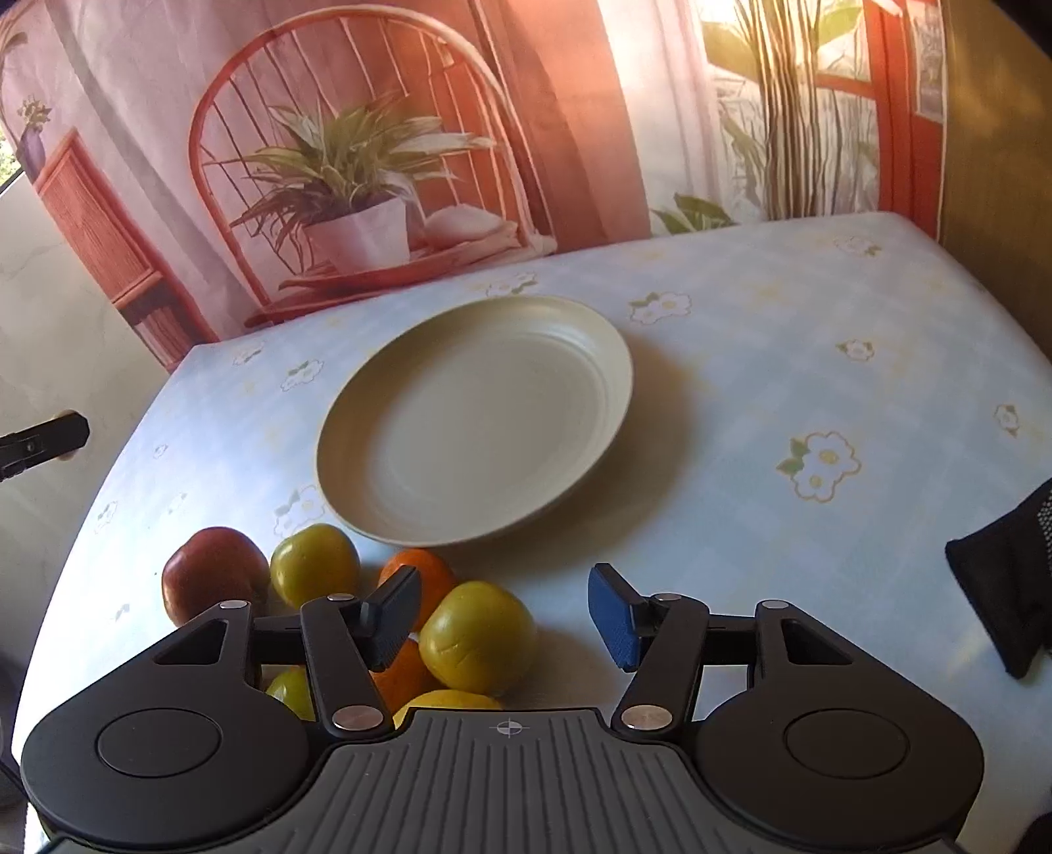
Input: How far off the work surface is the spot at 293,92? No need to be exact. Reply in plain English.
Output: It's 23 cm up.
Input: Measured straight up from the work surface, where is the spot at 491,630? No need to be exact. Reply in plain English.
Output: Its height is 4 cm.
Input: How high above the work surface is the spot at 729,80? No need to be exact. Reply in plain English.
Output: It's 12 cm up.
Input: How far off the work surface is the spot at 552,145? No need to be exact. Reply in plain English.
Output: Its height is 7 cm.
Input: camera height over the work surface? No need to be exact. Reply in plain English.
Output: The camera is at 20 cm.
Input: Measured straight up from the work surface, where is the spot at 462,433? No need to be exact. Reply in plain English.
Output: Its height is 0 cm.
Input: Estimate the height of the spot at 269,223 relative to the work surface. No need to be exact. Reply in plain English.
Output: It's 10 cm up.
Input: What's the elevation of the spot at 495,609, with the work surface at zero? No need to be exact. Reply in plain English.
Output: Its height is 4 cm.
